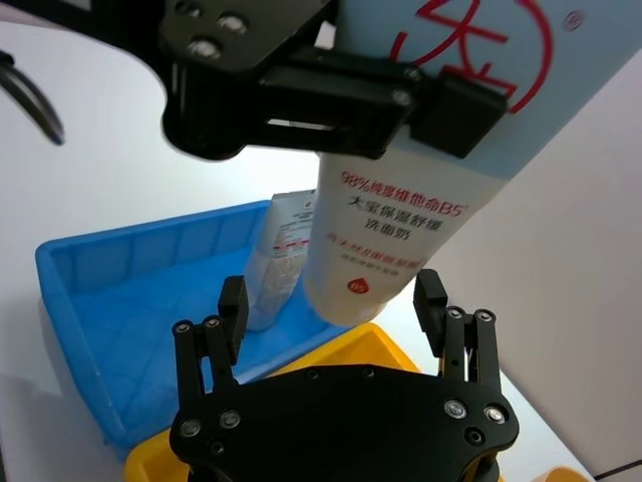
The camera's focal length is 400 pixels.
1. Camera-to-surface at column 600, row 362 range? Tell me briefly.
Approximately 42.6 centimeters.
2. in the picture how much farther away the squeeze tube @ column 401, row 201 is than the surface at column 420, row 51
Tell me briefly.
2.2 centimeters more distance.
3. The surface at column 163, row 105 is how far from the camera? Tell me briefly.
Approximately 62.1 centimeters.
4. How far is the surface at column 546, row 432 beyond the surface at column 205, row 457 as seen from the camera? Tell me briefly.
Estimated 37.0 centimeters.
